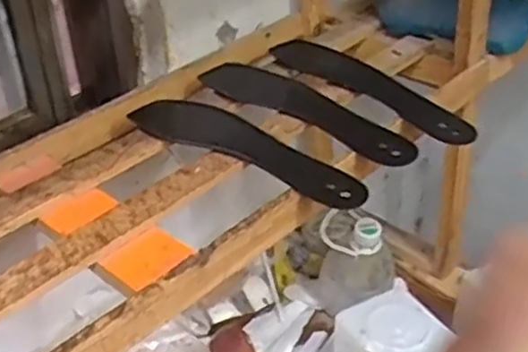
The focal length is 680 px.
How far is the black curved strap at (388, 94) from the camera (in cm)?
74.6
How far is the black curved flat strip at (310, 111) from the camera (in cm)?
71.6
